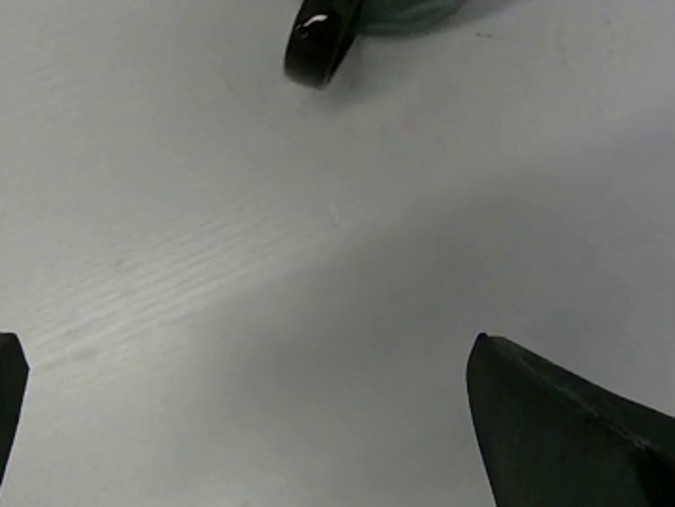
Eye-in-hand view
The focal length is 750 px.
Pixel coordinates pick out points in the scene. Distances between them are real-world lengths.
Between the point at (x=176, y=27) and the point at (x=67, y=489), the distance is 187mm.
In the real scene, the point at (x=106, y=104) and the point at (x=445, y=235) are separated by 142mm, point to point.
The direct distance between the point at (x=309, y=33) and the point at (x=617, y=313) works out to 159mm.
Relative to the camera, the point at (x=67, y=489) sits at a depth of 280mm.
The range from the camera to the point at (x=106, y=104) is 287mm.
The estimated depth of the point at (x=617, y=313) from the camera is 295mm.
